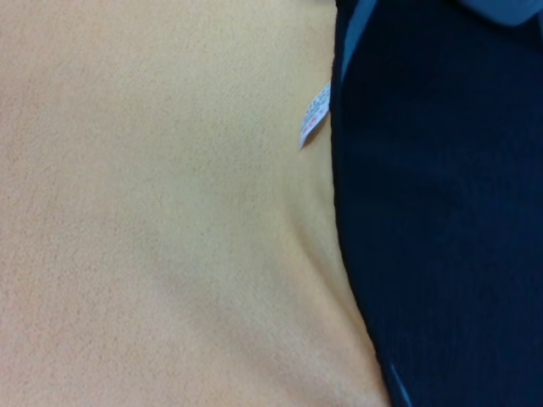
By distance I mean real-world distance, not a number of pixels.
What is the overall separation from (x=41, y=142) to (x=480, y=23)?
1.110ft

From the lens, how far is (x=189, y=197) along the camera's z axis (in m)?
0.24

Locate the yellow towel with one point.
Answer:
[170,212]

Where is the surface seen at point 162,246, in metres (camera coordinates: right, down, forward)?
(-0.051, 0.018, 0.230)

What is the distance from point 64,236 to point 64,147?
4.2 centimetres

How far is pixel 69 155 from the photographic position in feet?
0.76

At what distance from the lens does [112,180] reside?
0.23 m

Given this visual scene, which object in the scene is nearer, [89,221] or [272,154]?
[89,221]

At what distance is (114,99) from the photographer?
0.813ft

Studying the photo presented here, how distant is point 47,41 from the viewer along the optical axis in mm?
245

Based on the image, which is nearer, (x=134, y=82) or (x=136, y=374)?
(x=136, y=374)

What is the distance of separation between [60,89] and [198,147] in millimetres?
68

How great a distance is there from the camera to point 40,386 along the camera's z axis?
0.635 ft

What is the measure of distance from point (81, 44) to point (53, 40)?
1.3 cm

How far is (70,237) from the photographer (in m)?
0.22

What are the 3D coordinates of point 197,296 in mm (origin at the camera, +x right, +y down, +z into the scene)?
(-35, 40, 226)

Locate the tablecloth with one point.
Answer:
[441, 212]

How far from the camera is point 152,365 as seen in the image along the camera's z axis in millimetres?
210
